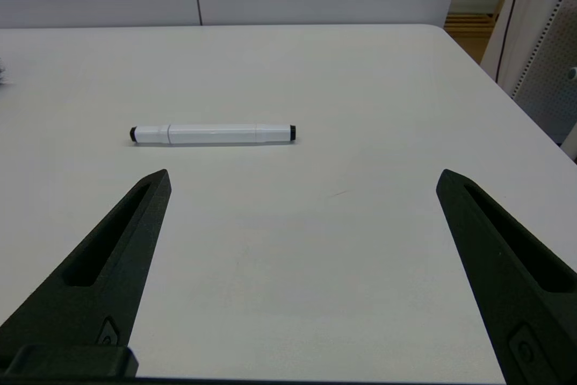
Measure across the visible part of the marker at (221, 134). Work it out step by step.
True span ≈ 16.0 cm
Opposite edges: (130, 134), (295, 134)
Span in pixels = 295 - 130 = 165 px
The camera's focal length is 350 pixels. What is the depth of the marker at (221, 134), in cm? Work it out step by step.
Depth = focal length × true span / span in pixels = 350 × 16.0 / 165 = 33.9 cm
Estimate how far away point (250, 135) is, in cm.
33.6
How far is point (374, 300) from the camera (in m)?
0.219
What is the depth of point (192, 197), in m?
0.286
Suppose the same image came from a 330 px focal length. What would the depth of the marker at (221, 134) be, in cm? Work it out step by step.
Depth = focal length × true span / span in pixels = 330 × 16.0 / 165 = 32.0 cm
